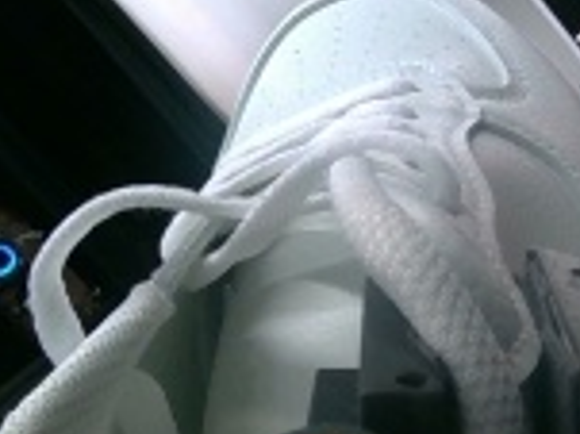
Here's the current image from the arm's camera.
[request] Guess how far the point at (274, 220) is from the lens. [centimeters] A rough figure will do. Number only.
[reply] 13
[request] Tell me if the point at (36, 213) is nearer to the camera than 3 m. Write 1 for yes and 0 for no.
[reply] 1
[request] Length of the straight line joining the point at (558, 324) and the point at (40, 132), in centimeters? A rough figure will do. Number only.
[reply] 176
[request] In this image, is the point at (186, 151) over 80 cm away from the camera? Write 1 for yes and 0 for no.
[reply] 1
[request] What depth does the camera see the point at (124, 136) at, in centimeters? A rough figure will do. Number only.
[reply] 171
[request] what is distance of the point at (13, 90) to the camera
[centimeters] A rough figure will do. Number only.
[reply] 175
